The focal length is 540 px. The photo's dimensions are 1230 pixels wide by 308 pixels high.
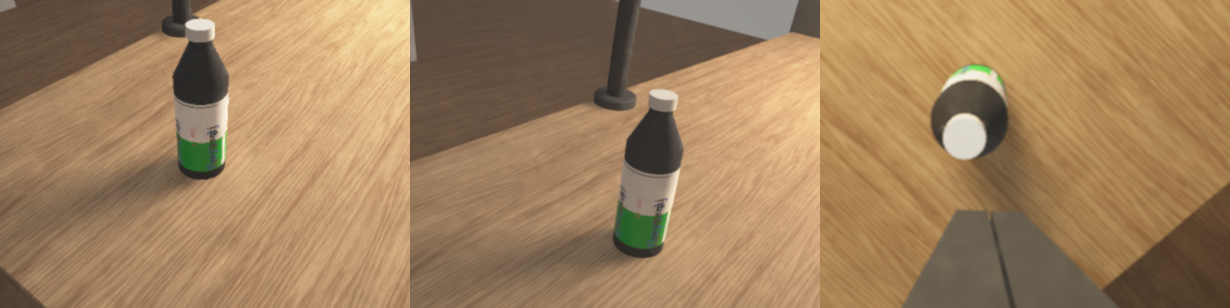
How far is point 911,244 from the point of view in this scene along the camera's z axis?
2.003 ft

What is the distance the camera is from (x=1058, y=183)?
598mm

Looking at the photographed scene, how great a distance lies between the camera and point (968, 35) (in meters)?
0.550

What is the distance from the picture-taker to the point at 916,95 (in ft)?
1.851

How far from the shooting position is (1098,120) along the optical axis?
581mm

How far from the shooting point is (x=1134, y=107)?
57.9 centimetres

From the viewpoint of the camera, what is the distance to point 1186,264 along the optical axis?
137.2 cm

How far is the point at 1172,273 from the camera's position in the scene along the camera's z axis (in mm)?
1377
